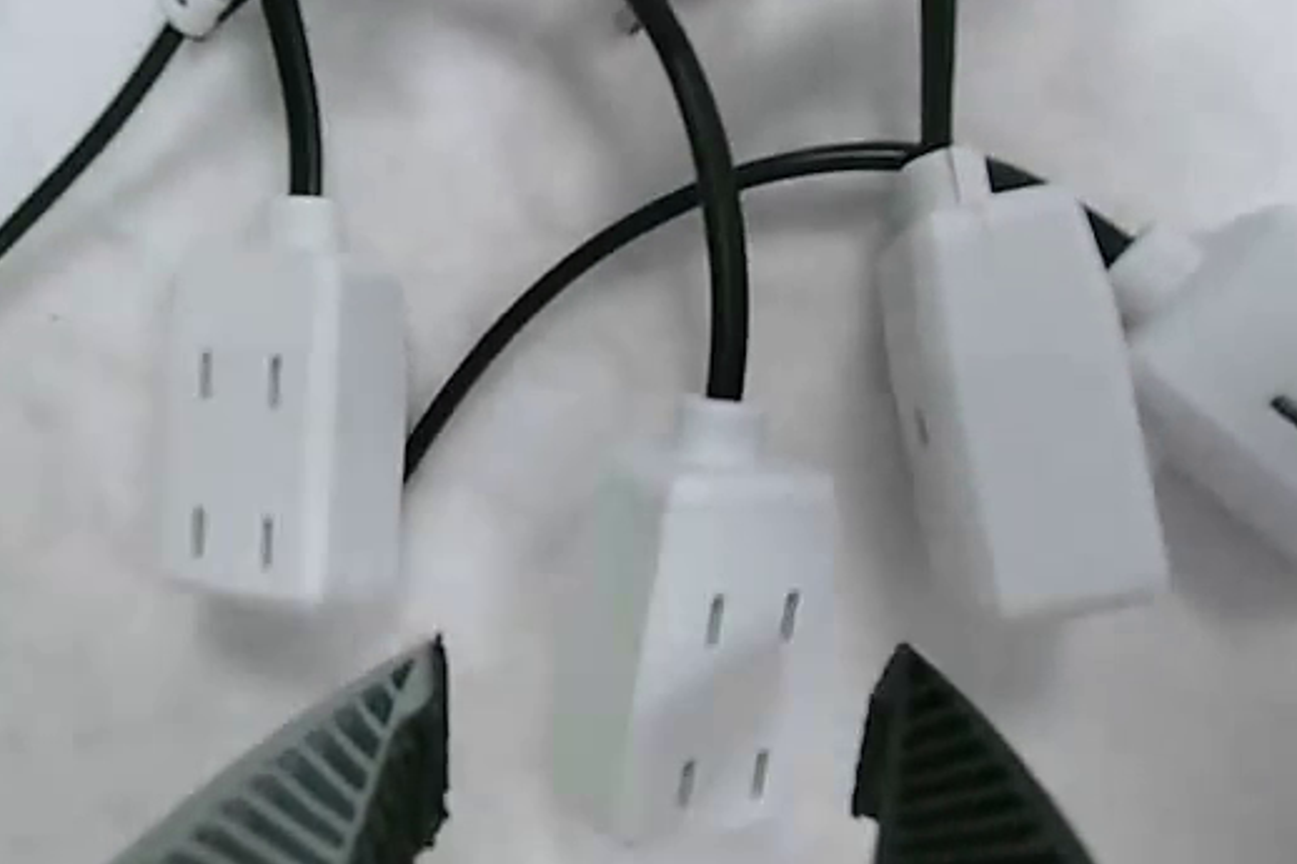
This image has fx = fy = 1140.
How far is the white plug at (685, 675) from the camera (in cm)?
12.5
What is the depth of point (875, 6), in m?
0.132
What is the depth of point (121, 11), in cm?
14.7
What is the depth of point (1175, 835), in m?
0.144
